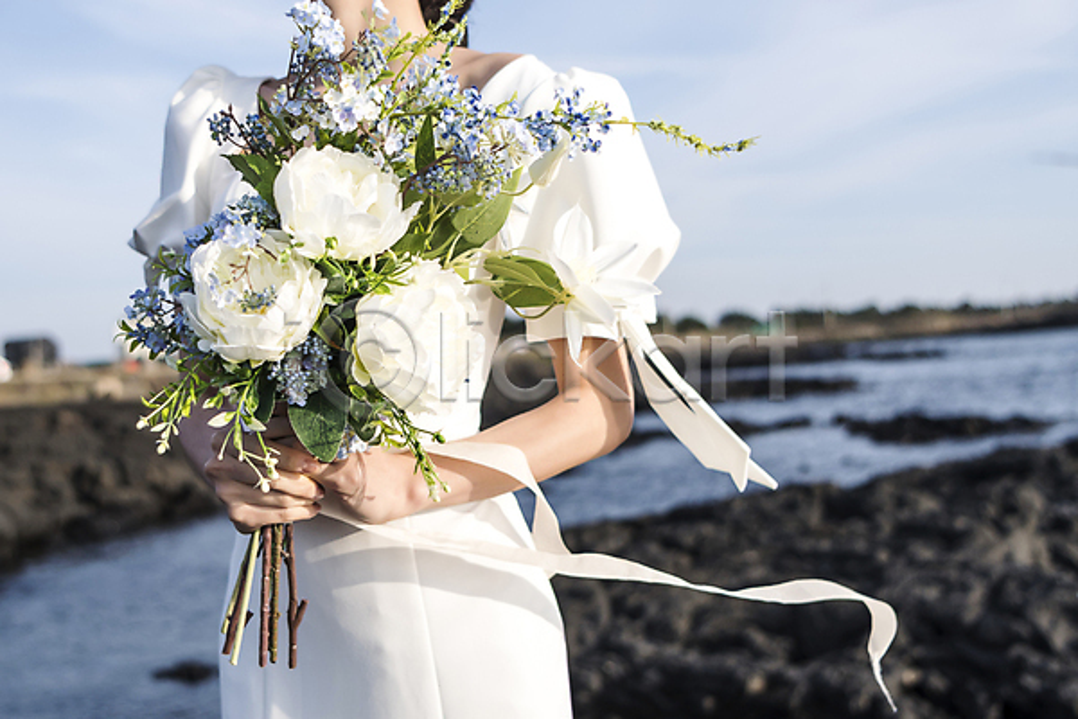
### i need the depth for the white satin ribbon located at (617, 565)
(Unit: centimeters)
Roughly 110.4 centimeters

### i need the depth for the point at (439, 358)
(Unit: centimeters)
Roughly 90.5 centimeters

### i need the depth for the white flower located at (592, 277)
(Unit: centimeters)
Roughly 99.8 centimeters

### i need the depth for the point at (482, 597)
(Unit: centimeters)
Roughly 111.1 centimeters

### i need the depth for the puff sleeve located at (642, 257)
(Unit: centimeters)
Roughly 108.5 centimeters

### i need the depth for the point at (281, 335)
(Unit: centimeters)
Roughly 87.4 centimeters

